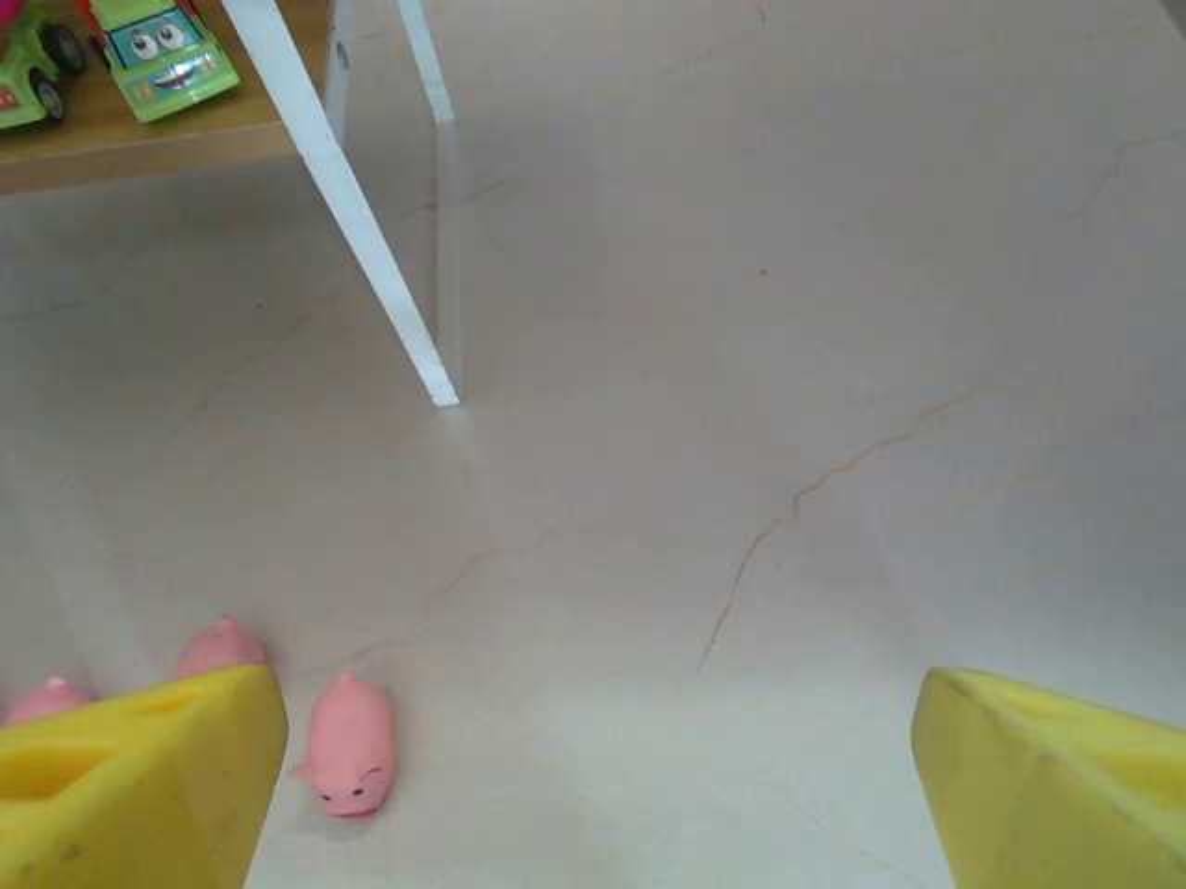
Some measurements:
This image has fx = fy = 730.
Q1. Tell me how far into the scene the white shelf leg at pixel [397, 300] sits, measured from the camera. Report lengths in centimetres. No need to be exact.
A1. around 27 cm

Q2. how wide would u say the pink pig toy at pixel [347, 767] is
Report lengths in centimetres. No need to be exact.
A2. around 3 cm

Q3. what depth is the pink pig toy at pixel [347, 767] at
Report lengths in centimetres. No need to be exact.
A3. around 25 cm

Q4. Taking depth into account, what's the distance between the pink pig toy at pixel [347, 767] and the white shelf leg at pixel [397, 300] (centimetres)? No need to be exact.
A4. around 17 cm

